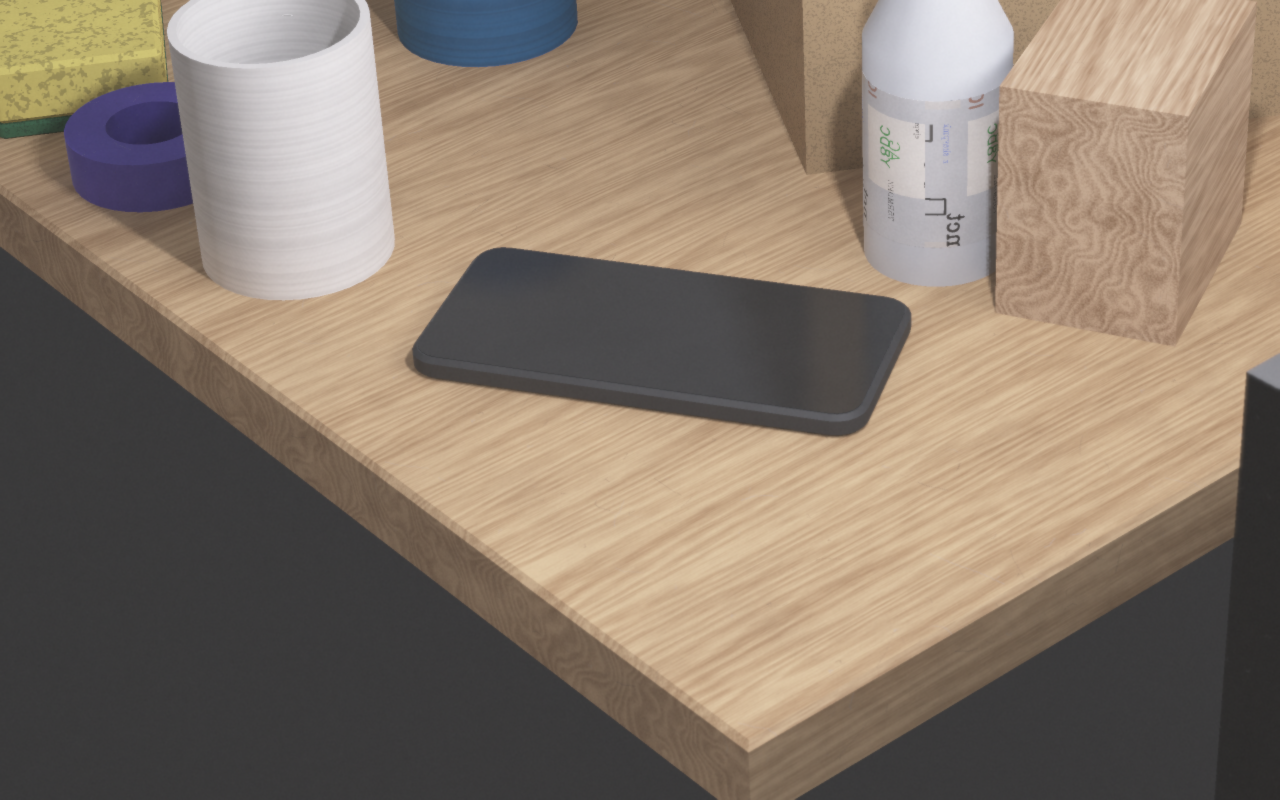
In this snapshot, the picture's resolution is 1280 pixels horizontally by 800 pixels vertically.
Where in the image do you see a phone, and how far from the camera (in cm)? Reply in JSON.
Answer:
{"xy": [666, 340], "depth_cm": 95.9}

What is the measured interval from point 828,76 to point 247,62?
0.199 metres

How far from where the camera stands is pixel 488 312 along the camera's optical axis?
97.8cm

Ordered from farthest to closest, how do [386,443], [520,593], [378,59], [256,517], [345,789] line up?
[256,517] > [345,789] > [378,59] > [386,443] > [520,593]

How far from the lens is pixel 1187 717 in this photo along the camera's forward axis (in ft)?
6.971

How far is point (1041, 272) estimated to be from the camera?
0.962 meters

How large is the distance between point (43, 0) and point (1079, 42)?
1.350 feet

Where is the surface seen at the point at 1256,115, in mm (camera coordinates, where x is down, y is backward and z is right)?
(-102, -1076, 220)

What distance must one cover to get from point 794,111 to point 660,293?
0.384ft

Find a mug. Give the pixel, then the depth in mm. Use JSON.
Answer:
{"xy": [283, 143], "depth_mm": 973}

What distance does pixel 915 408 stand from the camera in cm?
93.5

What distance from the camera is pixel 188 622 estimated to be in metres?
2.273

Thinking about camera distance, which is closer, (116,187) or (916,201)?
(916,201)

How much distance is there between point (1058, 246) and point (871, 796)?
116.4 centimetres

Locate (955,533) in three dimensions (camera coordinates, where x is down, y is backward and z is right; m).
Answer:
(0.039, -0.880, 0.092)

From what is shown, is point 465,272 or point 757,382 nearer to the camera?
point 757,382

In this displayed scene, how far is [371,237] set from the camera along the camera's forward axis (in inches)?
39.78

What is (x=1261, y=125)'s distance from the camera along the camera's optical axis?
1.071 meters

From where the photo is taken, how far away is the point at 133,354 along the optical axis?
2589 mm
